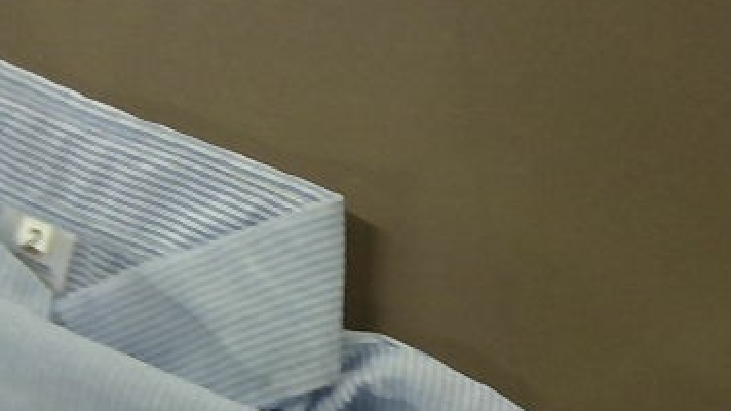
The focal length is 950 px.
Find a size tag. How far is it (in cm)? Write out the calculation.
Pixel: (33, 237)
Opposite edges: (3, 206), (69, 268)
Apparent span = sqrt((69 - 3)**2 + (268 - 206)**2) = 91 px
Actual span ~ 2.6 cm
Depth = focal length * actual span / apparent span = 950 * 2.6 / 91 = 27.1 cm
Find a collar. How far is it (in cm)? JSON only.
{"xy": [206, 251], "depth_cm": 24.6}
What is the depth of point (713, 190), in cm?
23.3
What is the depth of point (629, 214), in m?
0.237
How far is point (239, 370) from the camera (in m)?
0.241
